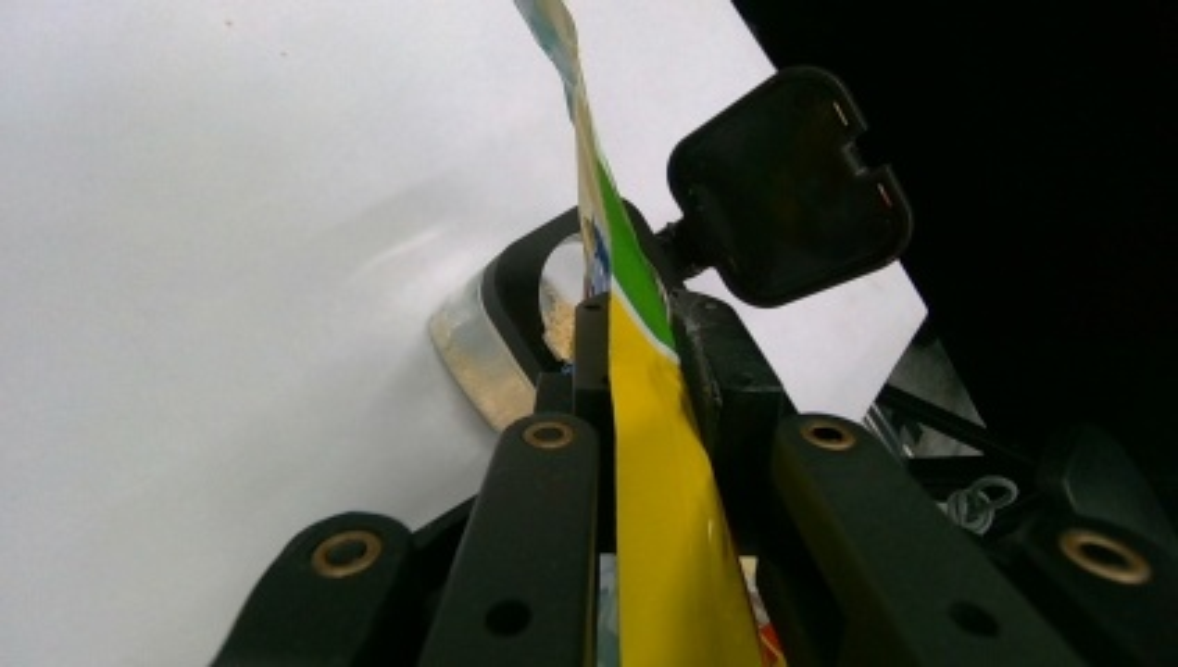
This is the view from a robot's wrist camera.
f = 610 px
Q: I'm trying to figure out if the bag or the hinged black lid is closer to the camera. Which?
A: The bag
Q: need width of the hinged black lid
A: About 7.2 centimetres
